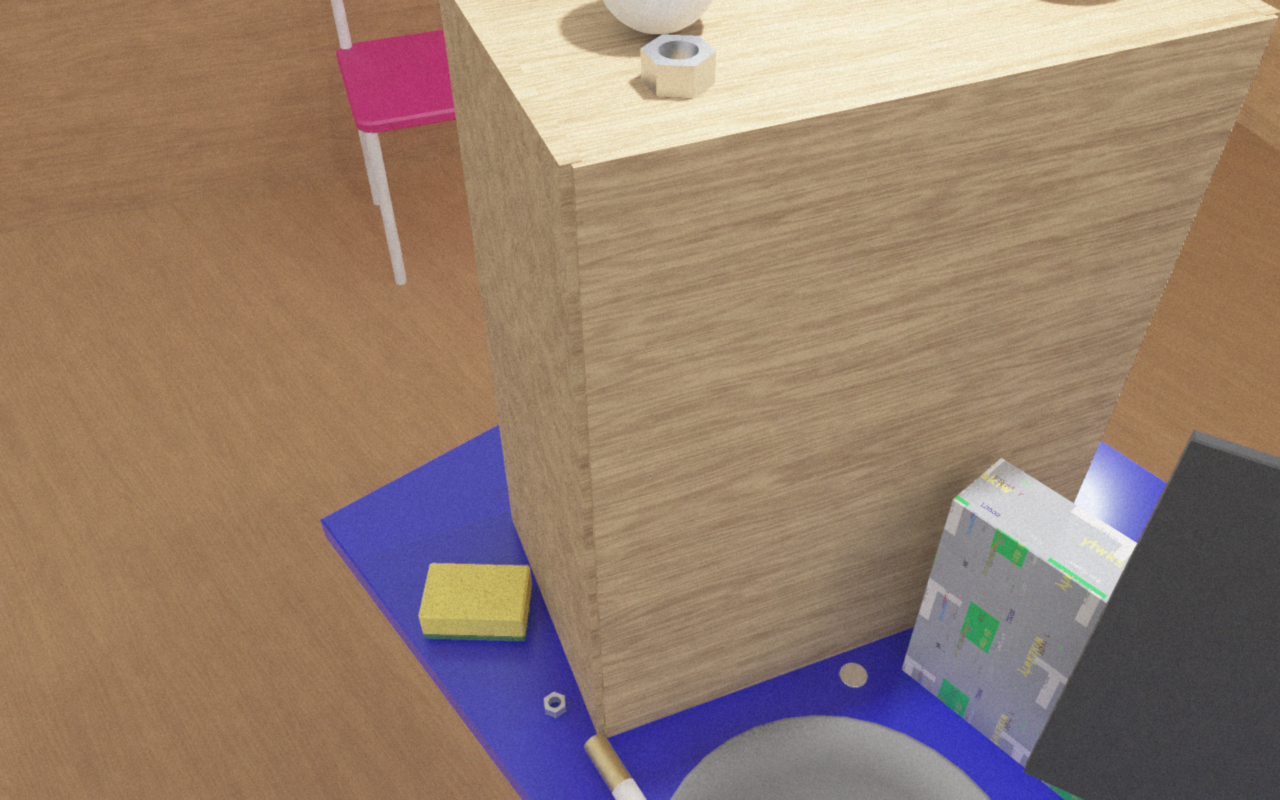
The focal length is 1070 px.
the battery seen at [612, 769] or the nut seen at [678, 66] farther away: the battery
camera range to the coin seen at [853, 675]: 0.867 m
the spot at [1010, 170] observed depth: 0.583 m
